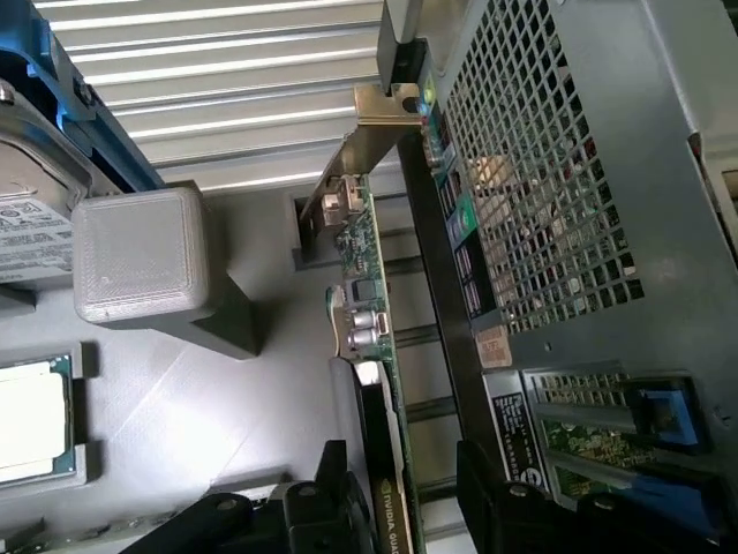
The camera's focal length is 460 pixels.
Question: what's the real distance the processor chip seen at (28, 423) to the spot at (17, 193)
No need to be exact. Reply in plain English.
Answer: Around 12 centimetres, point to point.

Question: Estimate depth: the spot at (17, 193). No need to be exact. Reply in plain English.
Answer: I'd say 14 centimetres.

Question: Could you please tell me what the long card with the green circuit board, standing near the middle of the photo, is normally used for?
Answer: Processing computer graphics

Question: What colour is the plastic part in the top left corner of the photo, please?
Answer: Blue

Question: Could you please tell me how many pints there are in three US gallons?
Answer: There are 24 US pints in three US gallons.

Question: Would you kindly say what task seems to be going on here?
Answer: The gripper seems to be handling a graphics card beside an open computer case.

